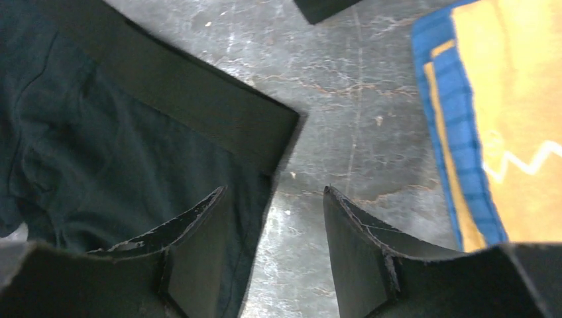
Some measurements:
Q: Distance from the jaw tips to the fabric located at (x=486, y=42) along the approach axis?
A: Around 27mm
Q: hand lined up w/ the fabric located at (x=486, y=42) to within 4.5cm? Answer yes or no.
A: No
